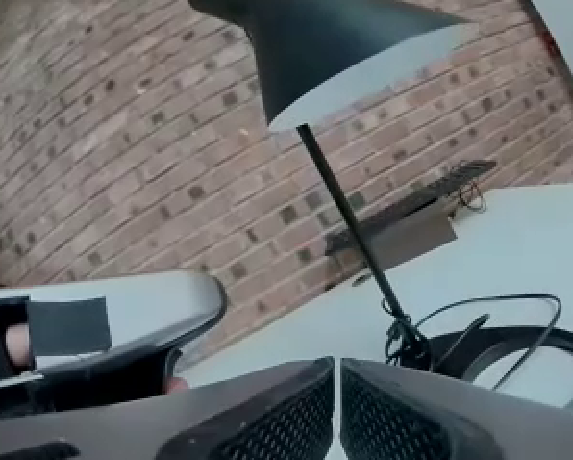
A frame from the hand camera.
sensor-to-point at (x=345, y=255) distance (m)	0.758
est. distance the point at (x=116, y=12) to the point at (x=147, y=101) (m)	0.339
depth to the point at (x=110, y=260) (m)	0.771
depth of the point at (x=147, y=101) (m)	0.742
